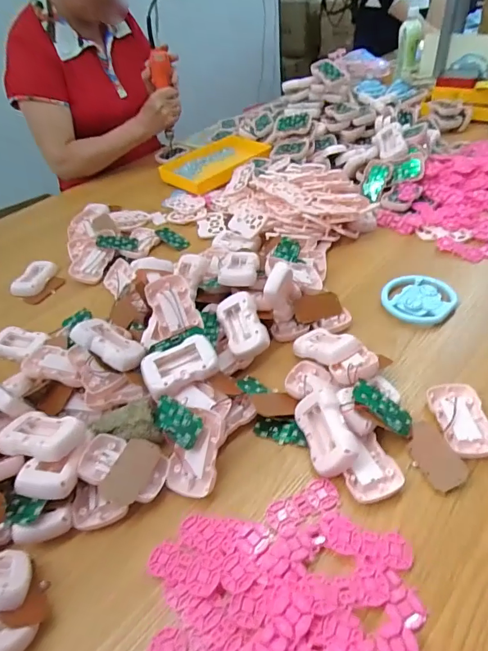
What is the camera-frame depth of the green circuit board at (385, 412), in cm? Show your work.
Edge pixels: (353, 387), (411, 429)
Real size parallel to the image plane ≈ 7.9 cm
Apparent size = √((411 - 353)² + (429 - 387)²) = 72 px
Focal length ≈ 430 px
Distance = focal length · real size / apparent size = 430 · 7.9 / 72 = 47.2 cm
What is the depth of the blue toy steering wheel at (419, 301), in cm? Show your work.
Edge pixels: (380, 292), (457, 306)
Real size parallel to the image plane ≈ 11.4 cm
Apparent size = √((457 - 380)² + (306 - 292)²) = 78 px
Distance = focal length · real size / apparent size = 430 · 11.4 / 78 = 62.8 cm
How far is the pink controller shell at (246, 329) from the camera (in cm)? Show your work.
Edge pixels: (229, 296), (255, 357)
Real size parallel to the image plane ≈ 8.7 cm
Apparent size = √((255 - 229)² + (357 - 296)²) = 66 px
Distance = focal length · real size / apparent size = 430 · 8.7 / 66 = 56.7 cm
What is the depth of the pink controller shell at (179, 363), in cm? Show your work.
Edge pixels: (144, 382), (216, 352)
Real size parallel to the image plane ≈ 9.2 cm
Apparent size = √((216 - 144)² + (382 - 352)²) = 78 px
Distance = focal length · real size / apparent size = 430 · 9.2 / 78 = 50.7 cm
